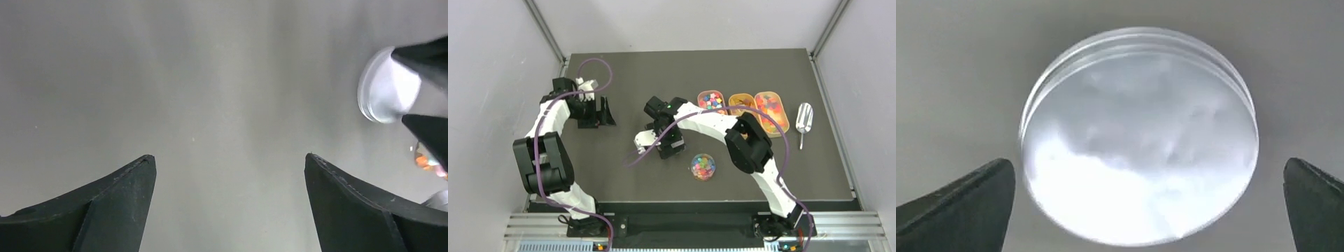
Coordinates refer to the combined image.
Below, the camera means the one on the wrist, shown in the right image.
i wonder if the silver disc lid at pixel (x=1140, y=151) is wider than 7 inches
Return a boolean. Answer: False
